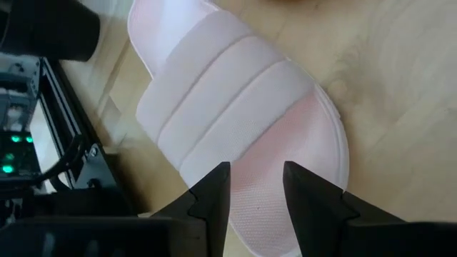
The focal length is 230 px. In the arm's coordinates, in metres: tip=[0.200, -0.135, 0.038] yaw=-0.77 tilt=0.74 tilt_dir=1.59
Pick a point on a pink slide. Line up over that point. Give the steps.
Pink slide: at (235, 107)
Where the gripper would land: (272, 169)
Error right in the image ≈ -0.016 m
Error up in the image ≈ 0.035 m
Image right, in the arm's axes = (cos(yaw), sin(yaw)) = (cos(-0.77), sin(-0.77)) = (0.718, -0.696)
Image up, in the arm's axes = (-sin(yaw), cos(yaw)) = (0.696, 0.718)
Move = error right × image right + error up × image up = -0.016 × (0.718, -0.696) + 0.035 × (0.696, 0.718) = (0.013, 0.036) m
Goal = tip + move = (0.200, -0.135) + (0.013, 0.036) = (0.213, -0.099) m
Length of the move = √(0.013² + 0.036²) = 0.038 m
Lined up before the move (within 0.02 m)? 0.038 ≥ 0.02, so no
